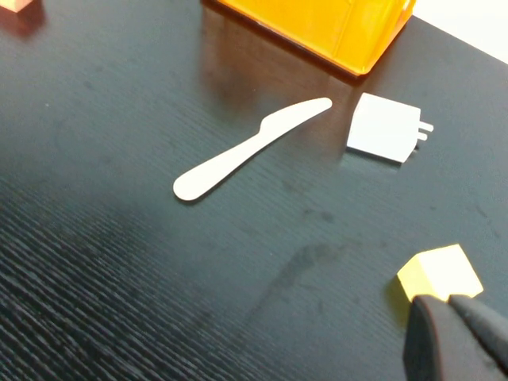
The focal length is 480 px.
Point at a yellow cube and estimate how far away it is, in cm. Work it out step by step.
Position in the image: (440, 272)
Opposite edges: (401, 284), (472, 268)
Size in the image = √((472 - 401)² + (284 - 268)²) = 73 px
Real size ≈ 5.0 cm
Distance = focal length × real size / size in the image = 480 × 5.0 / 73 = 32.9 cm
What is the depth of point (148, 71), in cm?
43.5
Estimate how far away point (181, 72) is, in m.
0.440
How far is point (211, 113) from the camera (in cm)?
42.0
